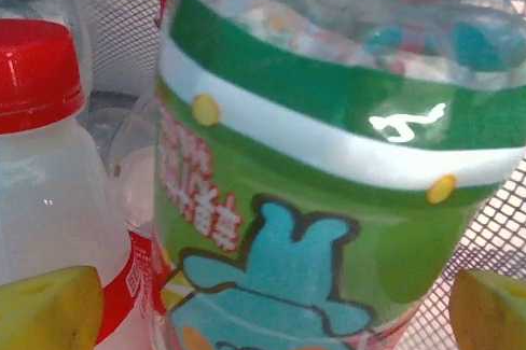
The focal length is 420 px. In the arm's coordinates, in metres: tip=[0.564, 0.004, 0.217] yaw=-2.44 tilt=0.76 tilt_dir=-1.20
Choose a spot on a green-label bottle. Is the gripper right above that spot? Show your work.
Green-label bottle: at (345, 170)
Going straight down, the gripper lands at: (275, 291)
Gap right in the picture ≈ -0.001 m
Gap up in the picture ≈ 0.022 m
Picture right, in the arm's axes = (cos(yaw), sin(yaw)) = (cos(-2.44), sin(-2.44)) = (-0.764, -0.645)
Picture up, in the arm's axes = (-sin(yaw), cos(yaw)) = (0.645, -0.764)
Move = gap right × picture right + gap up × picture up = -0.001 × (-0.764, -0.645) + 0.022 × (0.645, -0.764) = (0.015, -0.016) m
New position = tip + move = (0.564, 0.004) + (0.015, -0.016) = (0.579, -0.012) m
Length of the move = √(0.015² + (-0.016)²) = 0.022 m
Lined up (within 0.02 m)? 0.022 ≥ 0.02, so no
